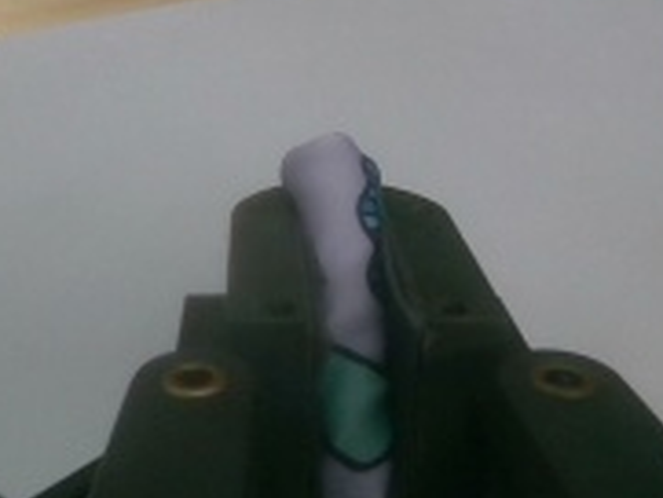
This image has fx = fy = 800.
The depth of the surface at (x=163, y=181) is 24 centimetres.
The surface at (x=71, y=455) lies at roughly 18 centimetres from the camera.
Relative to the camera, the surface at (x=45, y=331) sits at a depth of 20 centimetres.
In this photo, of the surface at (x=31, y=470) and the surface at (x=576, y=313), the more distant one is the surface at (x=576, y=313).
